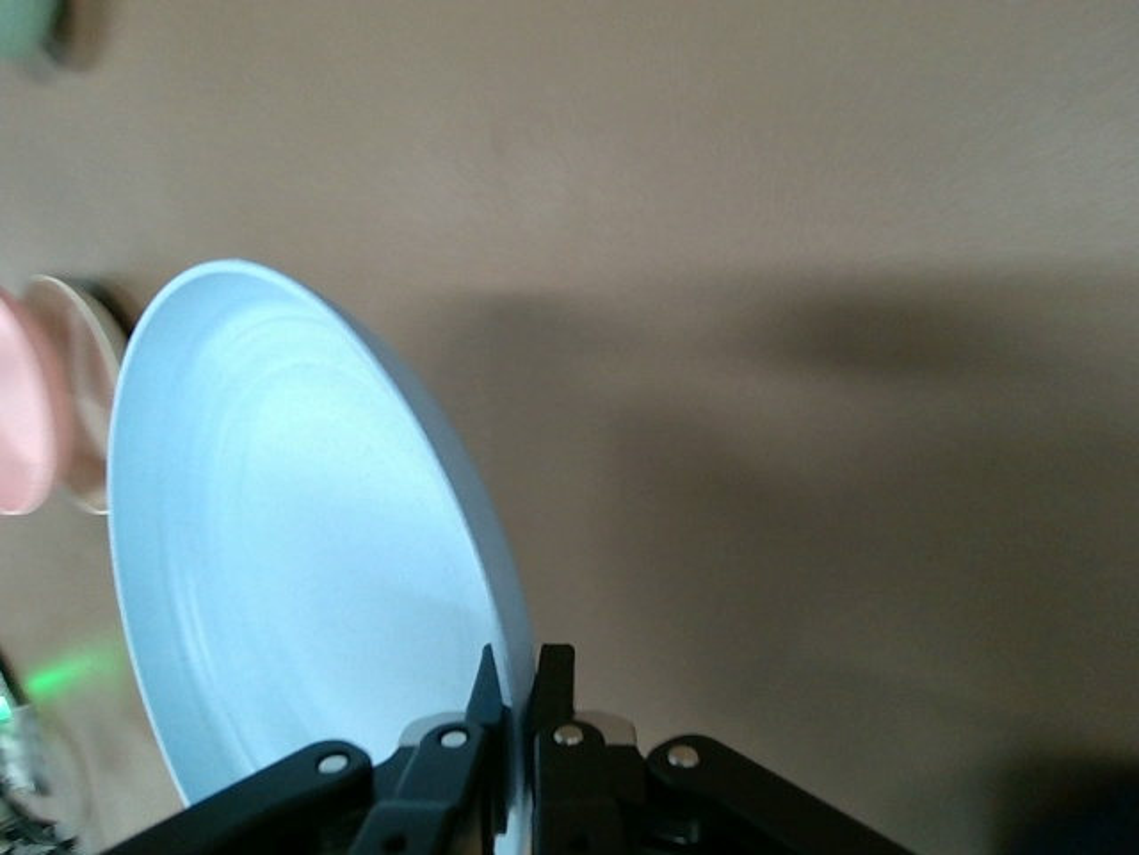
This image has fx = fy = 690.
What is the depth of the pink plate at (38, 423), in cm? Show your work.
Actual size ≈ 14.0 cm
Opposite edges: (37, 325), (37, 506)
Apparent size = 506 − 325 = 181 px
Distance = focal length × actual size / apparent size = 690 × 14.0 / 181 = 53.4 cm
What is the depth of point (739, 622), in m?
0.288
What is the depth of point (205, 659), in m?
0.236
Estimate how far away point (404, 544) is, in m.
0.192
